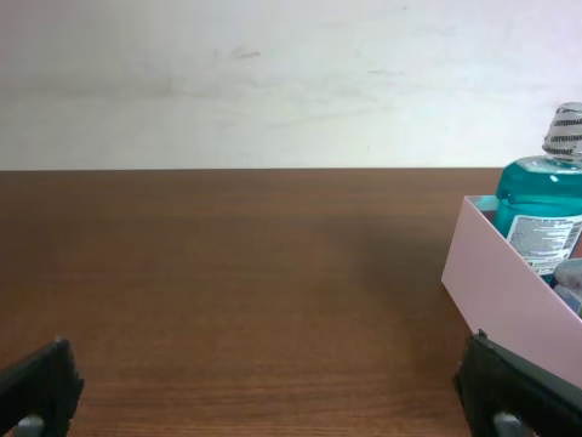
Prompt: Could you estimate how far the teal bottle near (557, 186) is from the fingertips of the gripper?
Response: 28.6 cm

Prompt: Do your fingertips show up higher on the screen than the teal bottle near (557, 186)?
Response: no

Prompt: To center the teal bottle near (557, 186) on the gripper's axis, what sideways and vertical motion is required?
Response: 20.7 cm to the right; 3.1 cm down

